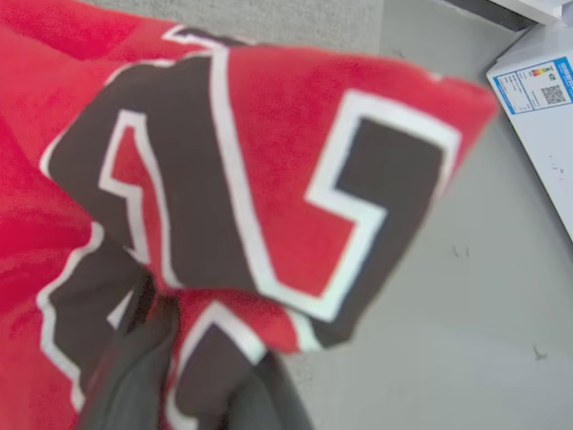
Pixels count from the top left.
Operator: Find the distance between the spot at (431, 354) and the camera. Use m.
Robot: around 0.760 metres
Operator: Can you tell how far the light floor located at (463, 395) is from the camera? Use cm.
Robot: around 79.9 centimetres
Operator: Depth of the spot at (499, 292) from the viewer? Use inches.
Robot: around 33.5 inches
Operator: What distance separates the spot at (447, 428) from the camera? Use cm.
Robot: around 77.6 centimetres
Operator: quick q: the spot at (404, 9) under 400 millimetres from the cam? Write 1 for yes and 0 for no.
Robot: 0
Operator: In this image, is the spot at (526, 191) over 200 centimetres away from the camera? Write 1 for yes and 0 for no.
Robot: 0
